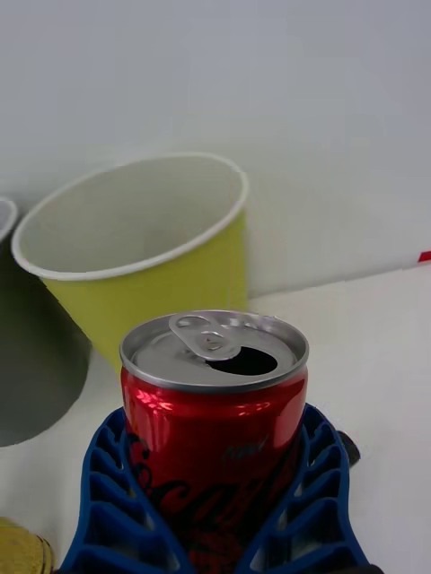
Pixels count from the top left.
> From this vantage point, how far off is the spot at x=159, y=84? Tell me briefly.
Close to 32.9 centimetres.
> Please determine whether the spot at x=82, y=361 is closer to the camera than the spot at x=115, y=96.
nope
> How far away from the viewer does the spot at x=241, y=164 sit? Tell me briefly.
Close to 39.2 centimetres.
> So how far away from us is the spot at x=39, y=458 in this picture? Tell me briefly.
Looks like 38.8 centimetres.
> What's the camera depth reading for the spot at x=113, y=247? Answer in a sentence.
It's 41.1 centimetres away.
